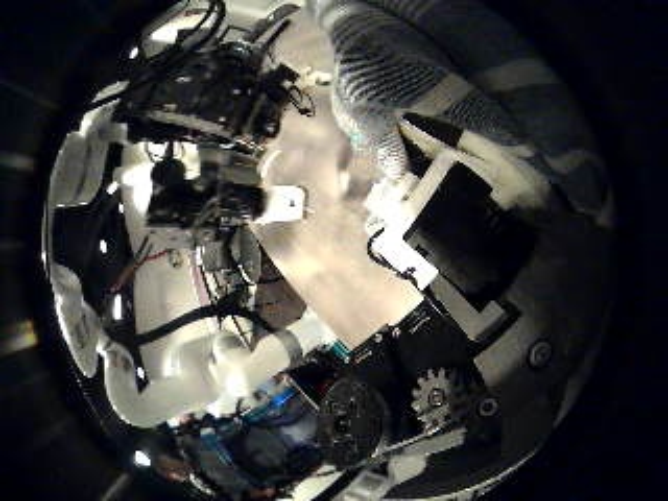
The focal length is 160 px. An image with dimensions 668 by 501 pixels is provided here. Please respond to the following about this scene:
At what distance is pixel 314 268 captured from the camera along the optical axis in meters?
0.328

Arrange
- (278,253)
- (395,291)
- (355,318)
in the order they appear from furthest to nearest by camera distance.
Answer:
(278,253), (355,318), (395,291)

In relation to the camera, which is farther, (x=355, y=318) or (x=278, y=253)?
(x=278, y=253)

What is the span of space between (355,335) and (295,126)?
1.557 ft

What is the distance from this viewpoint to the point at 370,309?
253 mm

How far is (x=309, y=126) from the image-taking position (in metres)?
0.281

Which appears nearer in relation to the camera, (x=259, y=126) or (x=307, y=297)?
(x=259, y=126)

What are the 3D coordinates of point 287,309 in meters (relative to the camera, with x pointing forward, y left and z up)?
(2.025, 0.567, -0.870)

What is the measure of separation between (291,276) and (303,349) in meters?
0.195

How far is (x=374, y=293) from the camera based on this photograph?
0.245 m

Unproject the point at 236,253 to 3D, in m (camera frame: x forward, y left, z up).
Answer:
(1.518, 0.965, -0.077)

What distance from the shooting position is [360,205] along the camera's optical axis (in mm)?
240

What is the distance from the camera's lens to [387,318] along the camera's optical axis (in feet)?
0.770

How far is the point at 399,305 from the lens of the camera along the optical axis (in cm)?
21.9

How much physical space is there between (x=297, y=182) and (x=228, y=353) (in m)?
0.401

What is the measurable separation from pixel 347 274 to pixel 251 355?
0.914 feet

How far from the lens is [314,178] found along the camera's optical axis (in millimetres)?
294

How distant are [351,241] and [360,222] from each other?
0.114ft

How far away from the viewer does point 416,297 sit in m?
0.201

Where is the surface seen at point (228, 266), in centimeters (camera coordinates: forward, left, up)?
(142.1, 100.8, -20.0)

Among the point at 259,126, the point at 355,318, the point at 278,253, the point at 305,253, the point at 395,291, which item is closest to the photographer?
the point at 259,126

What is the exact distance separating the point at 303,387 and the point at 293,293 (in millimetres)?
1551
